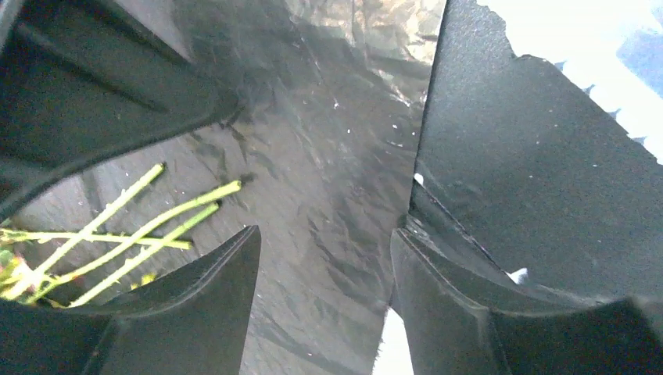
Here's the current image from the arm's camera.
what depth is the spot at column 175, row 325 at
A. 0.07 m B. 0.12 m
A.
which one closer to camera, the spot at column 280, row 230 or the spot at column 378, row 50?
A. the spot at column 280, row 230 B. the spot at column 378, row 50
B.
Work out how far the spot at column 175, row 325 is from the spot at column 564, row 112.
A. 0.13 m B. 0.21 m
A.
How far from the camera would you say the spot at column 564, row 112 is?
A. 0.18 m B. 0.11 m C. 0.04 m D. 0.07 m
B.
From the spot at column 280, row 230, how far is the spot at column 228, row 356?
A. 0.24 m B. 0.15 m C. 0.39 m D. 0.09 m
D.
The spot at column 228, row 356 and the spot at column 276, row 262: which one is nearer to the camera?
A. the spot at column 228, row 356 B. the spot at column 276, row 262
A.
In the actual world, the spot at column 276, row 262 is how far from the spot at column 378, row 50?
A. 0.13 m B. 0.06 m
A.
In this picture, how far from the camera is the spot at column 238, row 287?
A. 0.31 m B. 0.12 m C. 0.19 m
B.
